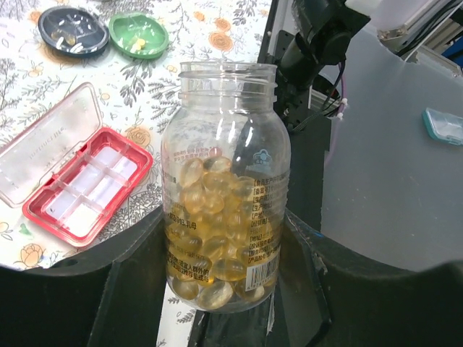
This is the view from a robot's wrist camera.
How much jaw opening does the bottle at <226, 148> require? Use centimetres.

~4.7 centimetres.

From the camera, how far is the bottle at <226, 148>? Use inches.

~3.8 inches.

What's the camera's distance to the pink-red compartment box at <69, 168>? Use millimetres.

~267 millimetres.

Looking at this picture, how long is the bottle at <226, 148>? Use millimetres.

~90 millimetres.

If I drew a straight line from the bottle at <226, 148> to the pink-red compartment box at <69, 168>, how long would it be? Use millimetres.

~226 millimetres.

